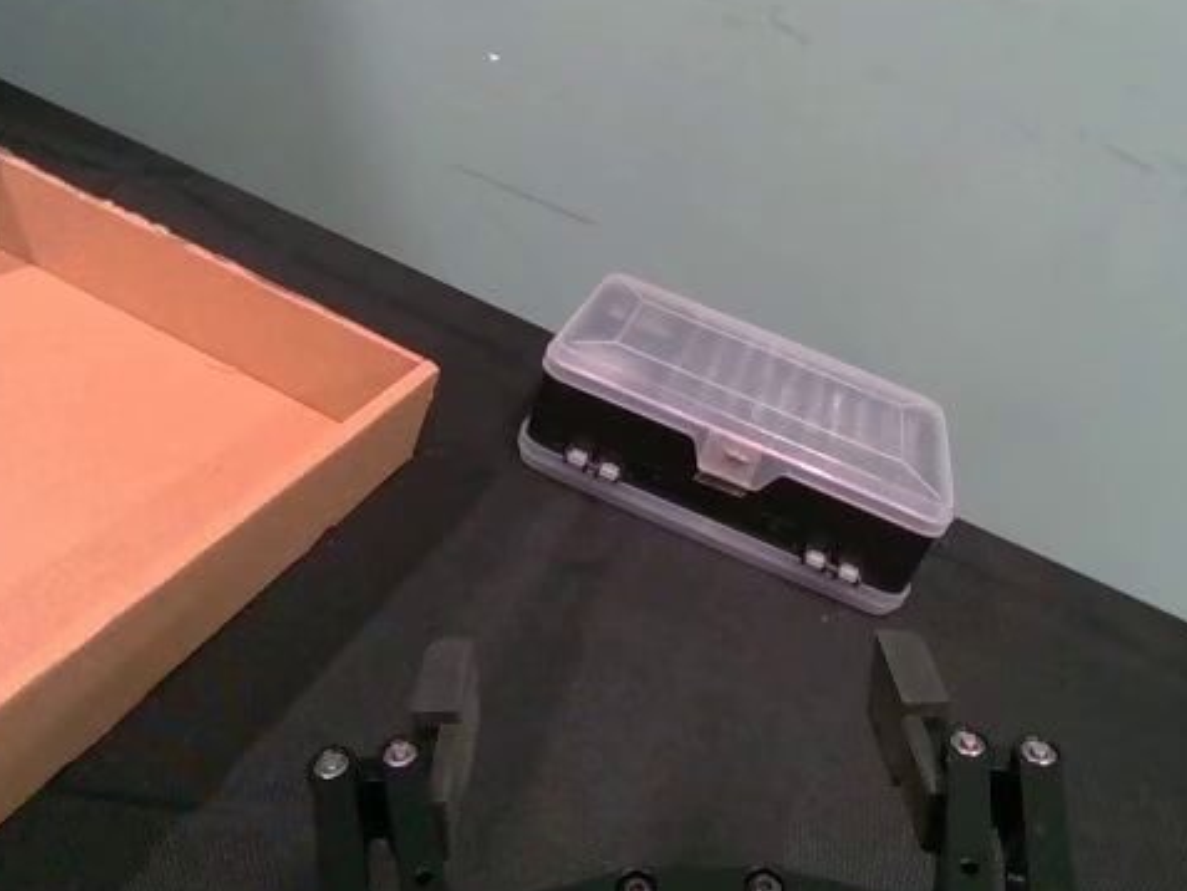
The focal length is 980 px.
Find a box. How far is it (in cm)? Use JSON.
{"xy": [727, 434], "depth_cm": 35.0}
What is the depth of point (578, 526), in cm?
35.2
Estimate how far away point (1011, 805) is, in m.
0.129
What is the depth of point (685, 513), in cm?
36.5
